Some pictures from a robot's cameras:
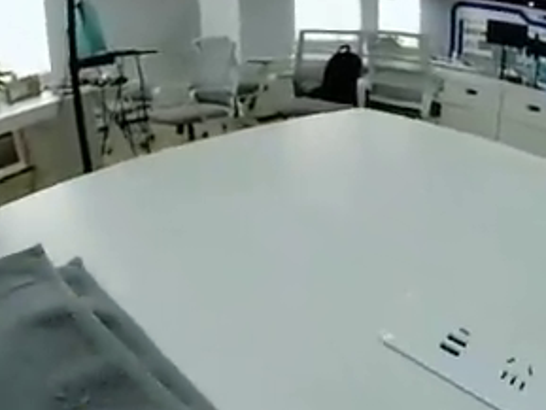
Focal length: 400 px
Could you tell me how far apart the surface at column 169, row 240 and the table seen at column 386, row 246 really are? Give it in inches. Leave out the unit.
7.0
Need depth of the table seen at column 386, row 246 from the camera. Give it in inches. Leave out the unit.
12.2
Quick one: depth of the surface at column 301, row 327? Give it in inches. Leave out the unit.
8.8
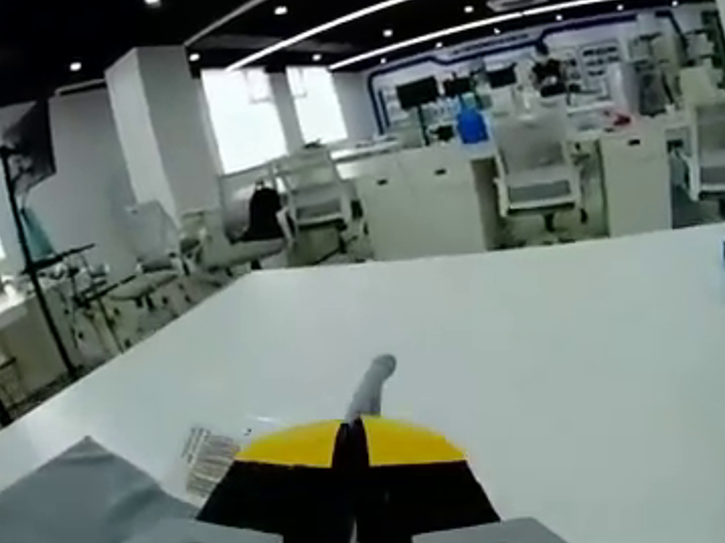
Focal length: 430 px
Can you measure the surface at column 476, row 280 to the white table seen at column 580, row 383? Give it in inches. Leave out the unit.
14.6
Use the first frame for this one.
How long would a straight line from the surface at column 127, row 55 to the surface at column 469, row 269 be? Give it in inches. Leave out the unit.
63.3
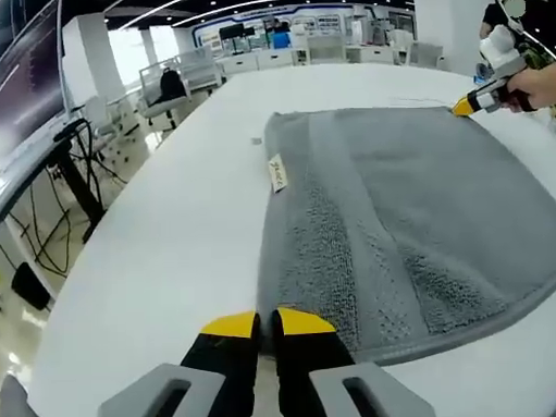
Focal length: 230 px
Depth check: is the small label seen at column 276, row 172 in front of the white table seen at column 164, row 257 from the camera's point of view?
No
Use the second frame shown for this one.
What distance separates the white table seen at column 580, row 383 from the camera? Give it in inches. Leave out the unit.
17.3
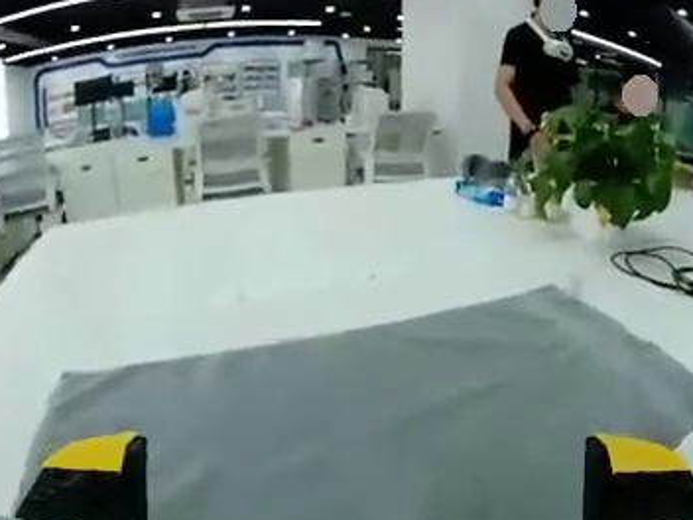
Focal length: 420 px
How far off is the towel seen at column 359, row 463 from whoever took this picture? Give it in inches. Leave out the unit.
12.6
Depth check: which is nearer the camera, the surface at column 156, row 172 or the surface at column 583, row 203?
surface at column 583, row 203
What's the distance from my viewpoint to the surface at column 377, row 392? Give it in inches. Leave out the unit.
15.9
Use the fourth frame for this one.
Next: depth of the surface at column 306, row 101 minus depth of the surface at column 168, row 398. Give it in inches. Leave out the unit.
122.8
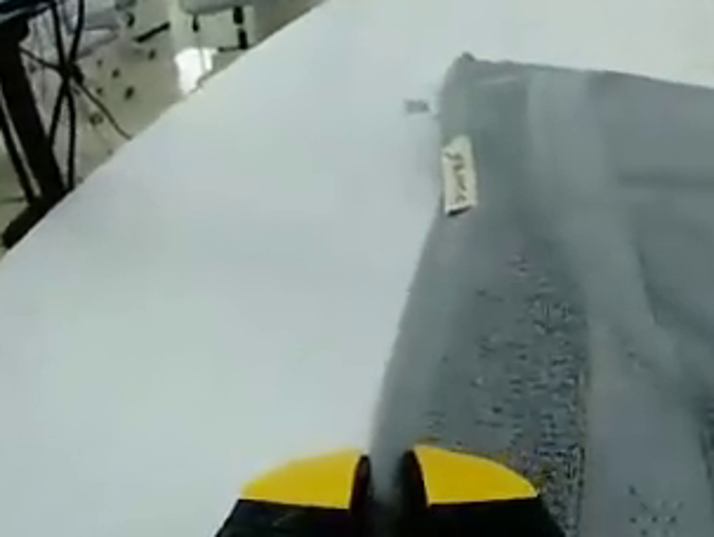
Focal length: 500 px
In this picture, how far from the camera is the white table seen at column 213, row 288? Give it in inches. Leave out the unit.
7.9
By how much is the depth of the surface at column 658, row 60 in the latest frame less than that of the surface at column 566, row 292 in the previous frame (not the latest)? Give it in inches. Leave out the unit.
8.2
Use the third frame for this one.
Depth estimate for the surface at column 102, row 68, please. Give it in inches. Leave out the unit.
98.1
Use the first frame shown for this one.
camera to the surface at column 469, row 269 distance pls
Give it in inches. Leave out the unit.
11.0
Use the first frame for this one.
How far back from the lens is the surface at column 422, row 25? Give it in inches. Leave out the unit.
243.6
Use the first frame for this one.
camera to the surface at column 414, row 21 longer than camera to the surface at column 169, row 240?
Yes
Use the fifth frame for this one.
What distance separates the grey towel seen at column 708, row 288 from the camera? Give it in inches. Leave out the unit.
6.5
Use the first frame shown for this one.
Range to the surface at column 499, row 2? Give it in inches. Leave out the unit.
205.2
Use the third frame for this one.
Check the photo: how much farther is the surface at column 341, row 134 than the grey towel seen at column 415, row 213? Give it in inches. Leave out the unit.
4.6
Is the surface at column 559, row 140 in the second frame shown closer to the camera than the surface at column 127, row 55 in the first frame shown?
No
